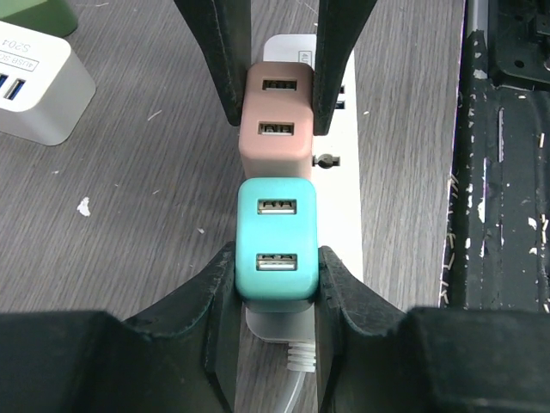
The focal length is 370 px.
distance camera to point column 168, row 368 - 2.3 in.
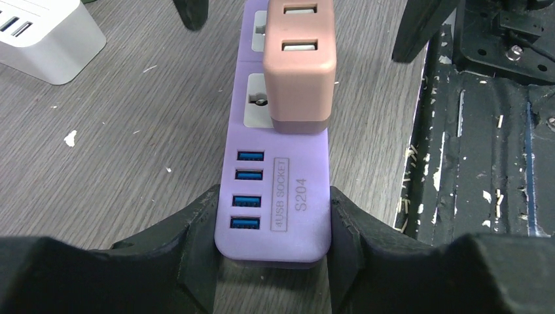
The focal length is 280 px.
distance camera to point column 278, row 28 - 4.0 in.
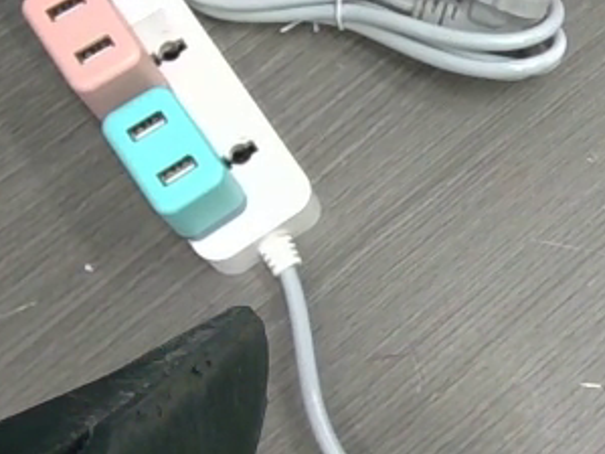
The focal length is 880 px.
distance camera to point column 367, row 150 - 14.4 in.
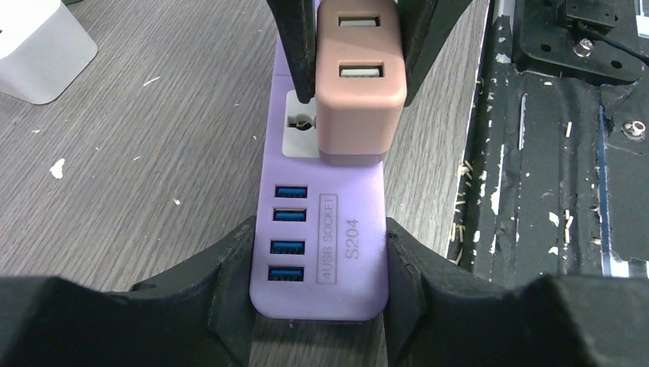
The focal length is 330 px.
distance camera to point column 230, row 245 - 4.2 in.
